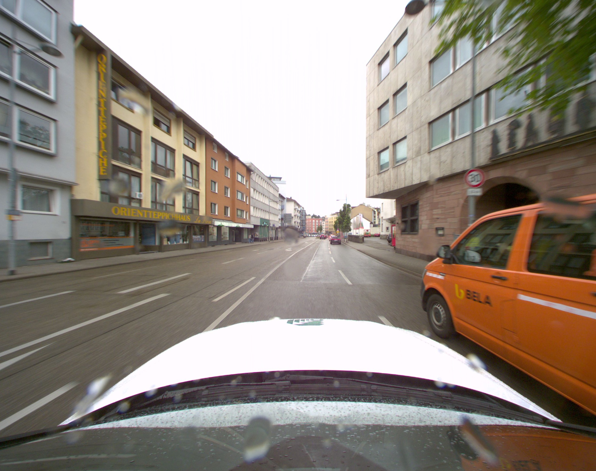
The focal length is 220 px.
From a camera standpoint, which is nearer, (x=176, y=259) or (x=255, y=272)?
(x=255, y=272)

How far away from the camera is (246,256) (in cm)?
1639

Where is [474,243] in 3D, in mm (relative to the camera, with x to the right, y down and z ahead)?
(2212, 117, 2857)

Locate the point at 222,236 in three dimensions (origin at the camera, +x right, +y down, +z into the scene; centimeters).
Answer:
(-1260, 43, 3520)

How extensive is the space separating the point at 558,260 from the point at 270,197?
54.1 m

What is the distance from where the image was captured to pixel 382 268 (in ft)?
35.8

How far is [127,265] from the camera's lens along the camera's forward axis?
488 inches

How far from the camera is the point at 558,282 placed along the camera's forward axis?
1.82 m

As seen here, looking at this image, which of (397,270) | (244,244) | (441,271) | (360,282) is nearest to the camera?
(441,271)

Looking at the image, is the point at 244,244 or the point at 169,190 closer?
the point at 169,190

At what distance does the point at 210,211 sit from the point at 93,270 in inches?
653

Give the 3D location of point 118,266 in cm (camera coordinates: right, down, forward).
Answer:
(-1005, 175, 1218)

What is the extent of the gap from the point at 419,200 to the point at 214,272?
12562 mm

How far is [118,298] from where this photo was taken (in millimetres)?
5592

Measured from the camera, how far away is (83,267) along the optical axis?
1117 cm

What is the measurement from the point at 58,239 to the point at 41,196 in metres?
2.28

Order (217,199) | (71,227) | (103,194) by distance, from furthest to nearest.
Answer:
(217,199) > (103,194) > (71,227)

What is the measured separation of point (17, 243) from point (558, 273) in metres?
17.5

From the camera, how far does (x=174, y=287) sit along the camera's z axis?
6.71m

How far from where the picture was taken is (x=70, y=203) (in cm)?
1242

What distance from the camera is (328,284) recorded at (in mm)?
7259

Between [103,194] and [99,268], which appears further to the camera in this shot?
[103,194]

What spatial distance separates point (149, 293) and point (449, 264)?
6.95 m
